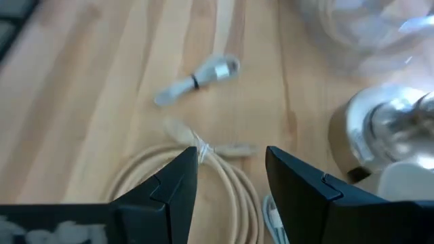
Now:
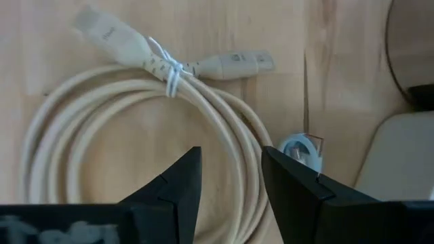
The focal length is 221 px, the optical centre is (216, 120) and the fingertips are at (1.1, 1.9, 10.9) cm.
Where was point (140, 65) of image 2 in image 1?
[187, 143]
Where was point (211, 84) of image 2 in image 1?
[223, 159]
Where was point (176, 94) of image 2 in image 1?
[203, 161]
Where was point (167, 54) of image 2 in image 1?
[201, 140]
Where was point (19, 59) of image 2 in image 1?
[124, 138]
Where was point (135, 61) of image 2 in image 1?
[185, 141]
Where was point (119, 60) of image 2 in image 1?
[177, 140]
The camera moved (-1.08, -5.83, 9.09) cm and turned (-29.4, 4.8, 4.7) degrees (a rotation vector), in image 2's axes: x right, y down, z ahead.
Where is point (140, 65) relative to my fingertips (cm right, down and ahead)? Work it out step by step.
Match in image 1: (187, 143)
Lens distortion: small
With the camera's turn undone = (187, 143) rotated by (29.4, -4.8, -4.7) degrees = (161, 27)
Disparity in y = 27 − 65 = -38 px
Pixels from centre = 27 − 120 = -93 px
Depth = (focal length × move down − pixels from centre × move ahead) / disparity = (221 × (-5.83) − (-93) × 9.09) / (-38) = (-1288.43 − (-845.37)) / (-38) = -443.06 / (-38) = 11.7 cm
Right of the camera = (x − centre x) × depth / focal length = (140 − 216) × 11.7 / 221 = -4.0 cm
Down from the camera = (y − centre y) × depth / focal length = (65 − 120) × 11.7 / 221 = -2.9 cm
From the fingertips = (right, down, depth) − fingertips = (-4.0, -2.9, 11.7) − (1.1, 1.9, 10.9) = (-5.1, -4.8, 0.8) cm
Between the fingers? no
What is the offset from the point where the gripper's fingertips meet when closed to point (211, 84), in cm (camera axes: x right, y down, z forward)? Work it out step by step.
Match in image 1: (223, 159)
Lens distortion: small
With the camera's turn undone = (223, 159) rotated by (29.4, -4.8, -4.7) degrees = (202, 42)
Disparity in y = 42 − 84 = -42 px
Pixels from centre = 42 − 120 = -78 px
Depth = (focal length × move down − pixels from centre × move ahead) / disparity = (221 × (-5.83) − (-78) × 9.09) / (-42) = (-1288.43 − (-709.02)) / (-42) = -579.41 / (-42) = 13.8 cm
Right of the camera = (x − centre x) × depth / focal length = (211 − 216) × 13.8 / 221 = -0.3 cm
Down from the camera = (y − centre y) × depth / focal length = (84 − 120) × 13.8 / 221 = -2.2 cm
From the fingertips = (right, down, depth) − fingertips = (-0.3, -2.2, 13.8) − (1.1, 1.9, 10.9) = (-1.4, -4.1, 2.9) cm
Between the fingers? no
